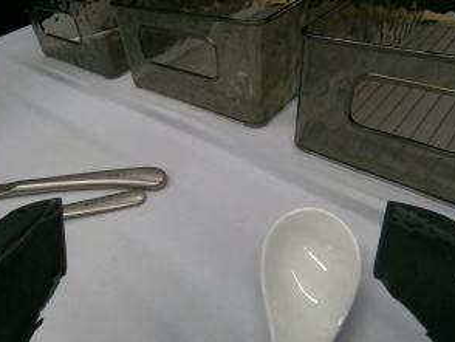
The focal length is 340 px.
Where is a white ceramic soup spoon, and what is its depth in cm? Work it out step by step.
Position in the image: (308, 282)
Edges: (262, 289), (358, 289)
Span in pixels = 358 − 262 = 96 px
Physical span ≈ 3.9 cm
Depth = focal length × physical span / span in pixels = 340 × 3.9 / 96 = 13.8 cm
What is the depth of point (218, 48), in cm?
22.7
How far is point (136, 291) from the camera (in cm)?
16.8
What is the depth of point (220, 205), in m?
0.20
